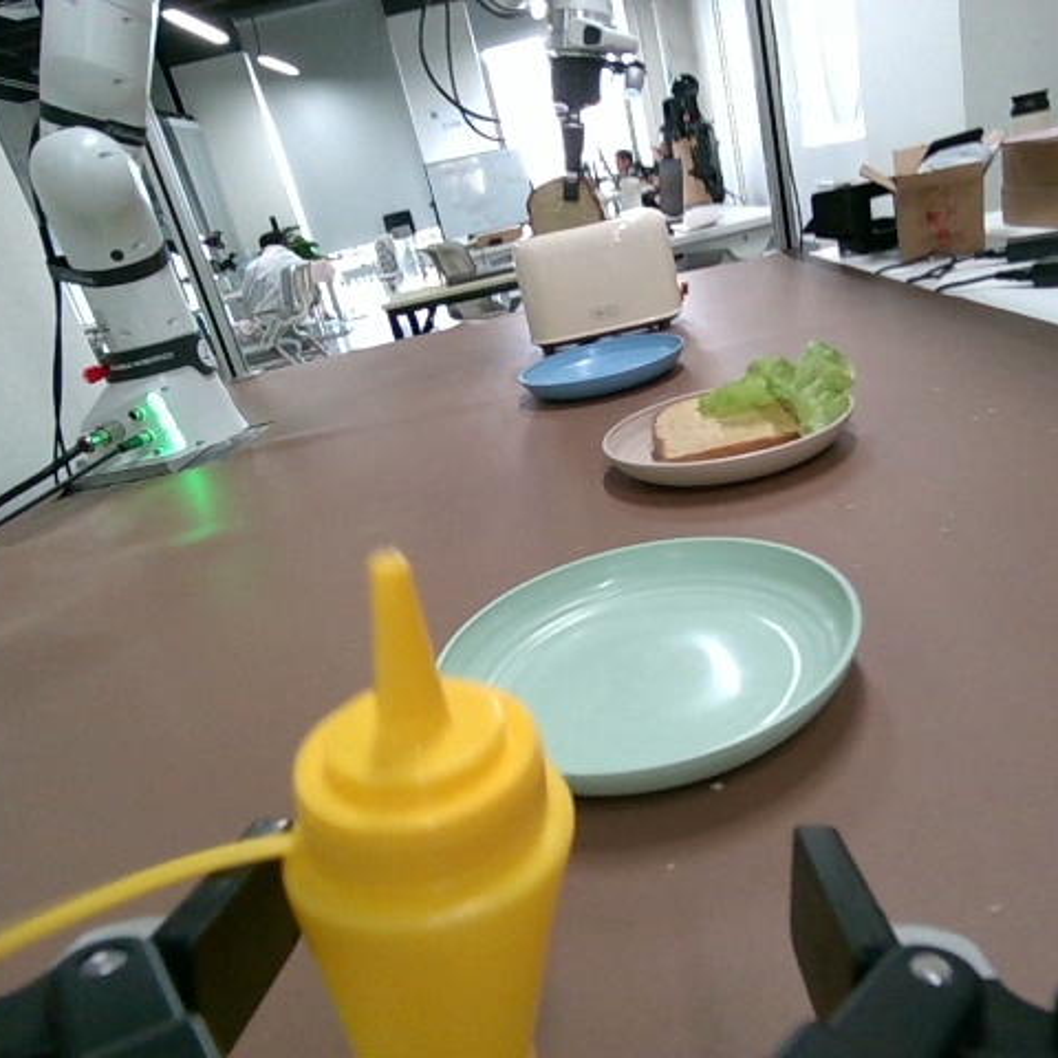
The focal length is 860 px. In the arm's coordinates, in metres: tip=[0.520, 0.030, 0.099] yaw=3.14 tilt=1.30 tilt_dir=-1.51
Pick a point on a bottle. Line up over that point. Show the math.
Bottle: at (428, 858)
Going straight down, the gripper lands: below the image
Error right in the image ≈ -0.009 m
Error up in the image ≈ -0.033 m (as if seen from straight overhead; perspective puts the point's pixel above the landing spot)
Image right, in the arm's axes = (cos(yaw), sin(yaw)) = (cos(3.14), sin(3.14)) = (-1.000, 0.002)
Image up, in the arm's axes = (-sin(yaw), cos(yaw)) = (-0.002, -1.000)
Move = error right · image right + error up · image up = -0.009 · (-1.000, 0.002) + (-0.033) · (-0.002, -1.000) = (0.009, 0.033) m
Goal = tip + move = (0.520, 0.030) + (0.009, 0.033) = (0.529, 0.063) m
Distance to move = √(0.009² + 0.033²) = 0.034 m
Lined up to begin with (within 0.02 m)? 0.034 ≥ 0.02, so no
